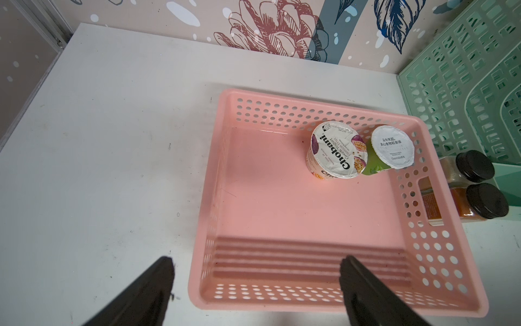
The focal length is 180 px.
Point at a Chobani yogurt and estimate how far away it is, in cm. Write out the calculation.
Position in the image: (337, 153)
Endpoints: (336, 121), (336, 177)
Apparent size = 177 - 121 = 56 px
Actual size: about 9.2 cm
Depth = focal length * actual size / apparent size = 180 * 9.2 / 56 = 29.6 cm
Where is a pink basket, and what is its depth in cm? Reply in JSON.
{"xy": [283, 222], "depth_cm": 29.2}
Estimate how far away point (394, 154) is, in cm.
28.4
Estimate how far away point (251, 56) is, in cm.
42.3
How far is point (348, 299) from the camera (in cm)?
8.9
